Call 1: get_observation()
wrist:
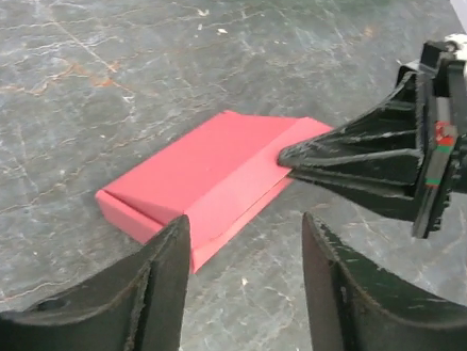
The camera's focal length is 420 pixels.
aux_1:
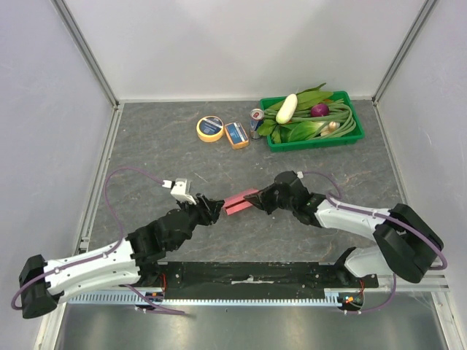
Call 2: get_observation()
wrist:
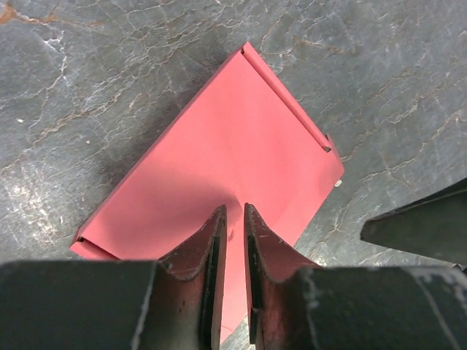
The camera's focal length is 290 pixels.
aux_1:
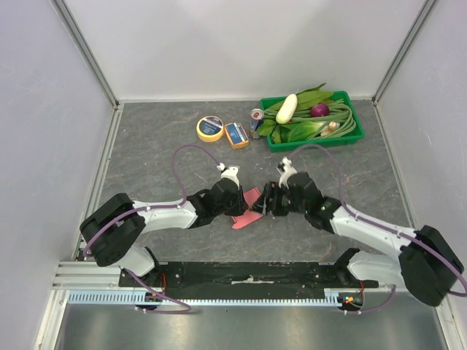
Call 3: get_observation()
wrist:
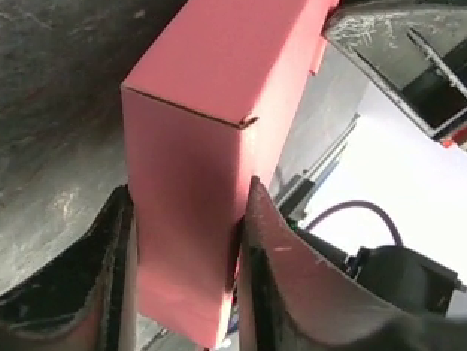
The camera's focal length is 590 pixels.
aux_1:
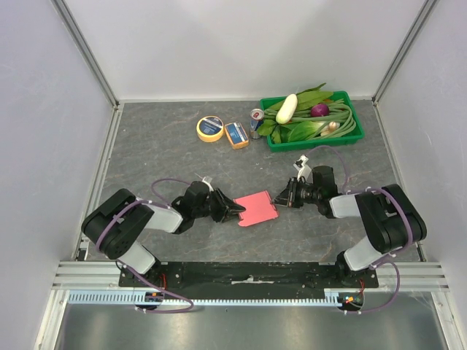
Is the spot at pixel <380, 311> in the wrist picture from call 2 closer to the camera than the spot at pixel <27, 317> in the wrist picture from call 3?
yep
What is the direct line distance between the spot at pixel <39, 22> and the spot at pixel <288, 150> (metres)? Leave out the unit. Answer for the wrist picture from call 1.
0.210
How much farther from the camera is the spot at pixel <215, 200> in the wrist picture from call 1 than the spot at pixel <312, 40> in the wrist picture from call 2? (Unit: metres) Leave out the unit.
0.029
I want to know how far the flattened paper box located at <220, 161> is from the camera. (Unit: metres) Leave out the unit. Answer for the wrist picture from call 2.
0.148
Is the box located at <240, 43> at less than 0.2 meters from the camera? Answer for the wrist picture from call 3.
yep
